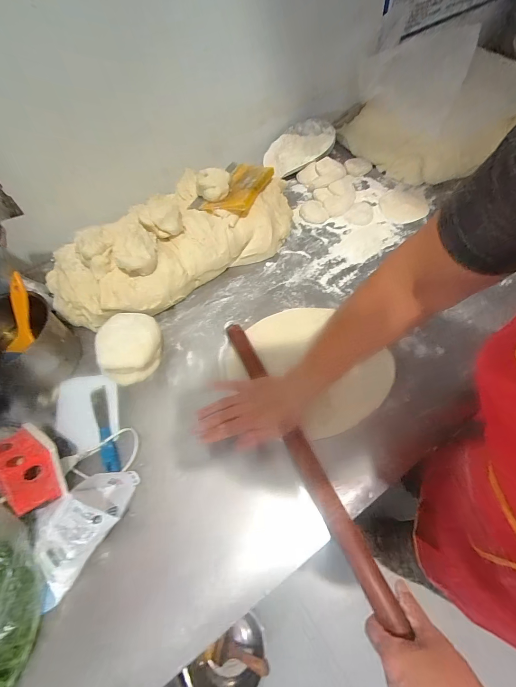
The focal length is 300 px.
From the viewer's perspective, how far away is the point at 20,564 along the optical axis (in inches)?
13.40

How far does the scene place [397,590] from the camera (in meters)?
0.341

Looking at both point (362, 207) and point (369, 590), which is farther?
point (362, 207)

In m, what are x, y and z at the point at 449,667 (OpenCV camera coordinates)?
(0.172, 0.290, 0.269)

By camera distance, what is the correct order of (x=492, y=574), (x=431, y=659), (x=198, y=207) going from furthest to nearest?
(x=198, y=207) → (x=492, y=574) → (x=431, y=659)

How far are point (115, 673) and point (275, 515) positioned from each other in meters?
0.237

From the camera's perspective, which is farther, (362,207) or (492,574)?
(362,207)

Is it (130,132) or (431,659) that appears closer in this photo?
(431,659)

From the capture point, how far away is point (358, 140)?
31.69 inches

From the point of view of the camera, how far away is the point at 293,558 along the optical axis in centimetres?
38.5

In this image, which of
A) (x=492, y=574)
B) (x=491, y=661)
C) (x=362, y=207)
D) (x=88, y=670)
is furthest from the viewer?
(x=491, y=661)

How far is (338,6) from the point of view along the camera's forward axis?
0.722 m

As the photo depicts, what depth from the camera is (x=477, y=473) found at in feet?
1.183

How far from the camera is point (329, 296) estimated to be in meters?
0.587

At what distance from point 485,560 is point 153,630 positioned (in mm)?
424

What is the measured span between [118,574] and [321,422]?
1.096 ft

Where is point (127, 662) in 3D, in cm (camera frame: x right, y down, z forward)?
(-14.6, 35.7, 33.7)

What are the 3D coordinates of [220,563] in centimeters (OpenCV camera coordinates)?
(-4.8, 28.3, 38.7)

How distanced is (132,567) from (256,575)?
0.160m

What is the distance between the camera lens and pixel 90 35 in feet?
1.305

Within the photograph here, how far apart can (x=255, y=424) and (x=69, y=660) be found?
1.098 feet

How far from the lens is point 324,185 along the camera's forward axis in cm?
72.7

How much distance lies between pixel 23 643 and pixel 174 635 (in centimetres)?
16.7
